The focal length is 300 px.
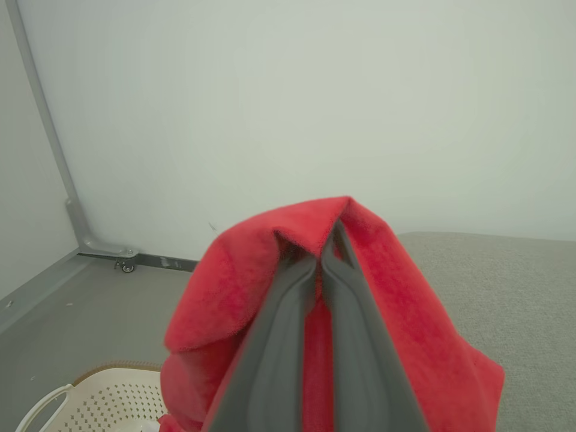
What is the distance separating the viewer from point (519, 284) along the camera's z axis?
385 millimetres

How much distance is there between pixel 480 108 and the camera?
0.616 m

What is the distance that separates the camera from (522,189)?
0.656 meters

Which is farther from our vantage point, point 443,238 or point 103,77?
point 103,77

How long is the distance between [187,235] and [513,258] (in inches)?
34.92

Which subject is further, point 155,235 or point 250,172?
point 155,235

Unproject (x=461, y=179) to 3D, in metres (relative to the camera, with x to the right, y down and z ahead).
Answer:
(0.413, -0.089, 0.688)

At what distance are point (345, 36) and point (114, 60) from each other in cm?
60.1

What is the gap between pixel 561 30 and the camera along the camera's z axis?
1.708 ft

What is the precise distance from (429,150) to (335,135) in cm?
22.5

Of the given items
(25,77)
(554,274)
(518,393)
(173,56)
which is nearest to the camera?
(518,393)

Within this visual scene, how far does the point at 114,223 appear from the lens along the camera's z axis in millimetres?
1061

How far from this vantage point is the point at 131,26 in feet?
2.525

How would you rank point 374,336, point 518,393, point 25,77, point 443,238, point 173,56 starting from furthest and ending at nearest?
point 25,77 → point 173,56 → point 443,238 → point 518,393 → point 374,336

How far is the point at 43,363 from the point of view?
0.736m

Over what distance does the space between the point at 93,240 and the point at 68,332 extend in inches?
13.95

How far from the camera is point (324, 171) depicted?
779 mm

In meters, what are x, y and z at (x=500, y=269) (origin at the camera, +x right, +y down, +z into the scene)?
(0.321, 0.080, 0.422)

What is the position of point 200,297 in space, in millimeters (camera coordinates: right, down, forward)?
(-25, 23, 85)

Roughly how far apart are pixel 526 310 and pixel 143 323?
2.946ft

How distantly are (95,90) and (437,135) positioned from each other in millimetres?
917

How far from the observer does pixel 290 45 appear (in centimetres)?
68.2

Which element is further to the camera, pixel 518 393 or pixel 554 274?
pixel 554 274
